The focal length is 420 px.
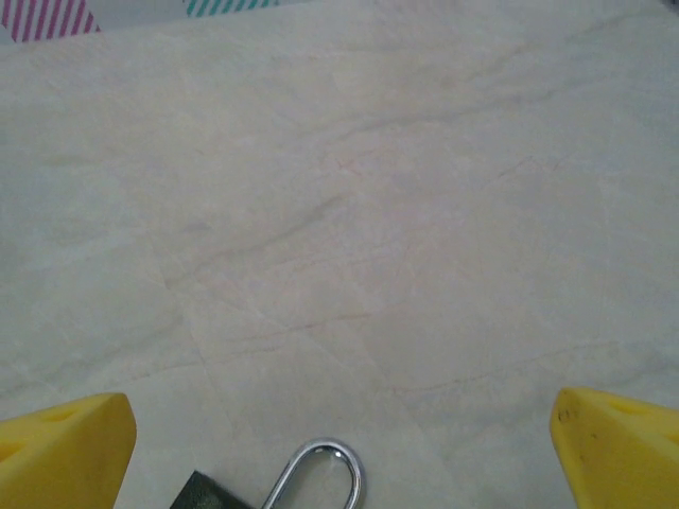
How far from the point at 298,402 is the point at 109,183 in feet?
0.579

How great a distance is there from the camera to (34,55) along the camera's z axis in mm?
363

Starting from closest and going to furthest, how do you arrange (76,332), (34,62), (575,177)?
(76,332), (575,177), (34,62)

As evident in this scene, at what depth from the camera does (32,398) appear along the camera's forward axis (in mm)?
166

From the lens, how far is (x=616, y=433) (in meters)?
0.073

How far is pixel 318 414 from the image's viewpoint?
151 mm

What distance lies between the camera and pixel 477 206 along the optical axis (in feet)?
0.663

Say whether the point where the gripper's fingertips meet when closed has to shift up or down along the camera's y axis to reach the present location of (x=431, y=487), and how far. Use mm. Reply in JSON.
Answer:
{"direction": "down", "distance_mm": 39}

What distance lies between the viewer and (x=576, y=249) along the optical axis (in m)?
0.181

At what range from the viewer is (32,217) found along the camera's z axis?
23.2 centimetres

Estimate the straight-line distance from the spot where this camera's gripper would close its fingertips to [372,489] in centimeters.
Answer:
5.9

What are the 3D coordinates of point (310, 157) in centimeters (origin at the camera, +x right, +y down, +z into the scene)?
(-1.4, -5.6, 23.7)

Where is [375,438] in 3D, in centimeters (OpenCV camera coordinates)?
(1.4, 6.3, 14.4)

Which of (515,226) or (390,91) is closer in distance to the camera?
(515,226)

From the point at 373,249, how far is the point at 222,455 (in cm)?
10.4

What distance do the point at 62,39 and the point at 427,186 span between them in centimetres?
37.5

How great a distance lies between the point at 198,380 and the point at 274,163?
0.127 meters

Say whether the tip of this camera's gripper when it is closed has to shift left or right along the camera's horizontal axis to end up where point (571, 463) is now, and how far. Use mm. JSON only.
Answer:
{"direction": "right", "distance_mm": 49}

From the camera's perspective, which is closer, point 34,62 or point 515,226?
point 515,226

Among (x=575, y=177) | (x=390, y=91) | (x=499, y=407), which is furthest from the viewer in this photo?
(x=390, y=91)

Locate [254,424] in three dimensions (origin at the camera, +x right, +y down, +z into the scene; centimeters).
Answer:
(-2.9, 6.1, 15.1)

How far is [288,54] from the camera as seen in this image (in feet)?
1.025

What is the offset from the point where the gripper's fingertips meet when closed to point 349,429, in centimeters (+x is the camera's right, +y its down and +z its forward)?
(0.4, 2.6, 5.3)

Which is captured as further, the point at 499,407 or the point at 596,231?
the point at 596,231

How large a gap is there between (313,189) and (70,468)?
0.168 meters

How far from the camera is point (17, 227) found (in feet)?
0.750
